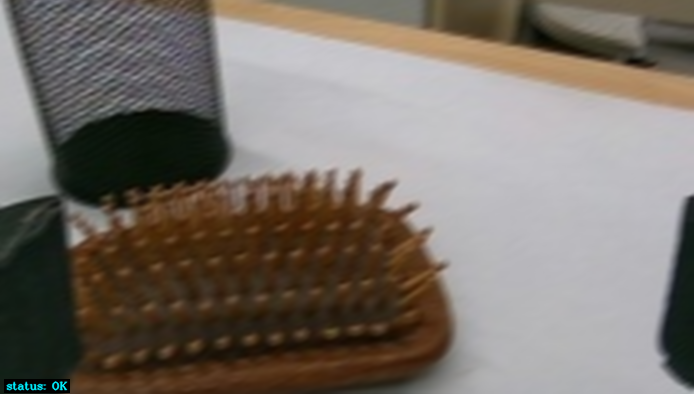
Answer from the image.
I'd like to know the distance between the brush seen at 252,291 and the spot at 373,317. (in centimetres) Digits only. 3.8
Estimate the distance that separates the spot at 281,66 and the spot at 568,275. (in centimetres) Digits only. 22.7
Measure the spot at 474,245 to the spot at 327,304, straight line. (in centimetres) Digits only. 8.1
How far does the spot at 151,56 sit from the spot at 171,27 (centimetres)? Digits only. 1.4
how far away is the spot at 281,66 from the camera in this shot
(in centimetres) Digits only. 42.2
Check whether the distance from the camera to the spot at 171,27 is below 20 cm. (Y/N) N
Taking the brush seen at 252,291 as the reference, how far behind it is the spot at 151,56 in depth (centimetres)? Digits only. 5.0
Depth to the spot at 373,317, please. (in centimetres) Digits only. 21.9
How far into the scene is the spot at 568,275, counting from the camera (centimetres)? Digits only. 25.9
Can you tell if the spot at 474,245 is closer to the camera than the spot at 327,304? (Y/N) N
